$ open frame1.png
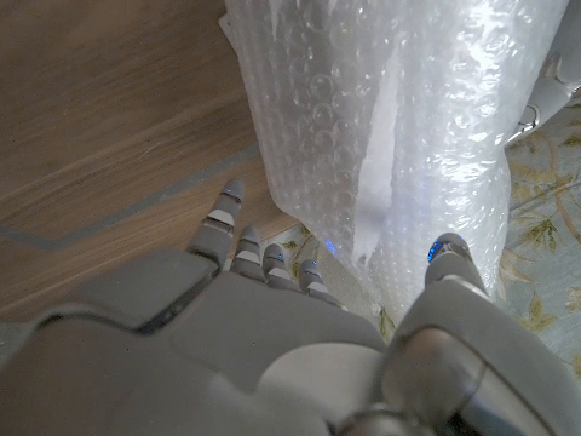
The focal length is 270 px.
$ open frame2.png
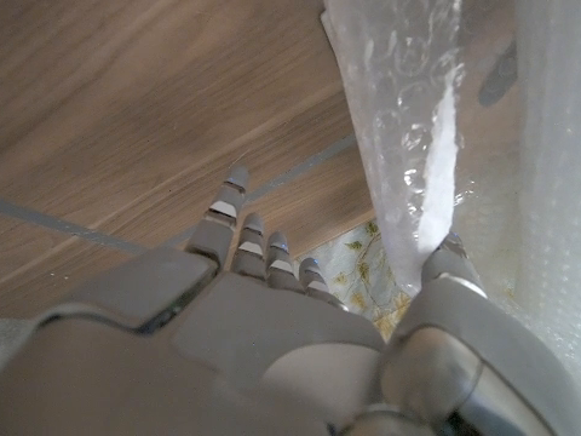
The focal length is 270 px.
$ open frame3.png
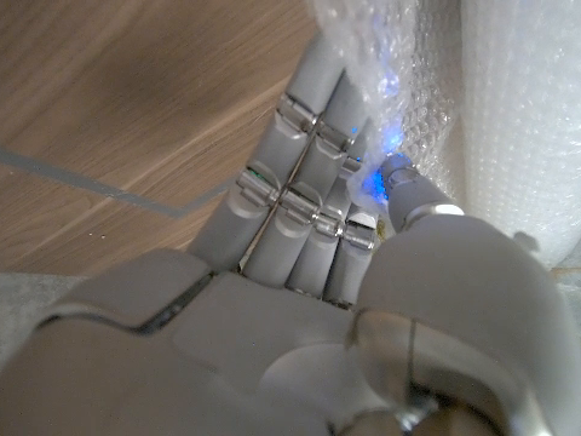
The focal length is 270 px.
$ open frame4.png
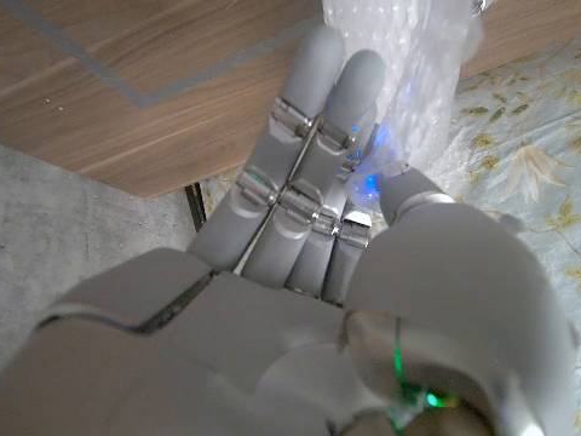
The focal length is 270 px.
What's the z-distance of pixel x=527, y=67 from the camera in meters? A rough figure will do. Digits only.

0.49

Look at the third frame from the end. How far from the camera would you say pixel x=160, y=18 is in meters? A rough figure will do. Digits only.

0.19

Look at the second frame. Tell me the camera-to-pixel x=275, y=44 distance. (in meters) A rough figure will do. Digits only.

0.22

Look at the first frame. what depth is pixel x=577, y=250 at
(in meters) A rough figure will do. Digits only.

0.38

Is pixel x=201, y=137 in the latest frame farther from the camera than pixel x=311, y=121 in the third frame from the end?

yes

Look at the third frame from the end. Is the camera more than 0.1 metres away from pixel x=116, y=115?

yes

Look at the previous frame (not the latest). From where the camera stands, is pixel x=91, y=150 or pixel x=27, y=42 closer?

pixel x=27, y=42

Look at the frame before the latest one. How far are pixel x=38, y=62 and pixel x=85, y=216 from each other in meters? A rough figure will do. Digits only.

0.20

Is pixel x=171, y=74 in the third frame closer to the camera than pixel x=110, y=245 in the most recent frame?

yes

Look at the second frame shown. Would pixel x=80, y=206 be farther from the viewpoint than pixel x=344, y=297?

no

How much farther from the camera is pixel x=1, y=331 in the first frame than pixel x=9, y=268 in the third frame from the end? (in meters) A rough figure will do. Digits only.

0.16

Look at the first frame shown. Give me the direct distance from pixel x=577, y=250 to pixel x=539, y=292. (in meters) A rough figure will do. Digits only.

0.09

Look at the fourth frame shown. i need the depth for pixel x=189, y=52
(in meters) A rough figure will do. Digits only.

0.39

